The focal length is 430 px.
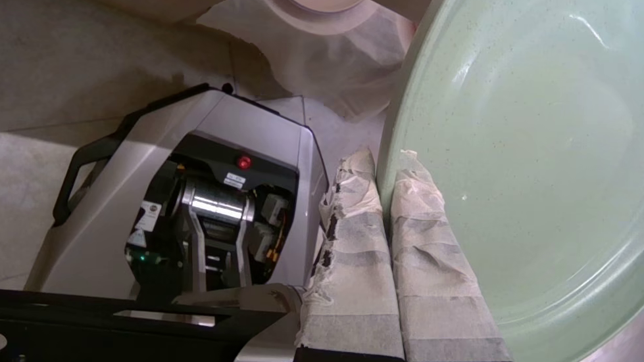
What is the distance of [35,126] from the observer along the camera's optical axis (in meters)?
0.928

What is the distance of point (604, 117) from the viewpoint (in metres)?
0.159

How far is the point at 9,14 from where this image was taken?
0.879 meters

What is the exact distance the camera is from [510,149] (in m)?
0.150

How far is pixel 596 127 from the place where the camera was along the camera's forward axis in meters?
0.160

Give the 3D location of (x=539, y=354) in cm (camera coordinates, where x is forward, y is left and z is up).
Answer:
(17.2, -9.1, -7.3)

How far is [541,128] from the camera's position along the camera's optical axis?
15.2cm

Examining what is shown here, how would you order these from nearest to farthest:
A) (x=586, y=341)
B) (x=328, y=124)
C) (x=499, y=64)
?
(x=499, y=64), (x=586, y=341), (x=328, y=124)

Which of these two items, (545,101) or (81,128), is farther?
(81,128)

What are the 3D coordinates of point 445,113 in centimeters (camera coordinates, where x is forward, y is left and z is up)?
(13.5, -4.0, 2.1)

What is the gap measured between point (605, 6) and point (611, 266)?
0.362ft

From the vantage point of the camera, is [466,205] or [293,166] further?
[293,166]

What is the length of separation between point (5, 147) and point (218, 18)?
22.99 inches

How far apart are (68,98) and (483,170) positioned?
100.8cm

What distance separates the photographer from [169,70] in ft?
3.336

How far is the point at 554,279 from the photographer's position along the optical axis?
0.177m

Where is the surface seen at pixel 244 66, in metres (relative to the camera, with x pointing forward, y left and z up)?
(1.084, 0.190, 0.284)

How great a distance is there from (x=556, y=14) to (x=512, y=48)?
0.062 ft

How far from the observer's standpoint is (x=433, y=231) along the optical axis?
98 mm

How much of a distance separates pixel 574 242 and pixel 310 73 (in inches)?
24.07

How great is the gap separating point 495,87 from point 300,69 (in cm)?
61.6

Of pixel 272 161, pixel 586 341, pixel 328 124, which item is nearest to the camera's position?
pixel 586 341

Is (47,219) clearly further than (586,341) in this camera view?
Yes
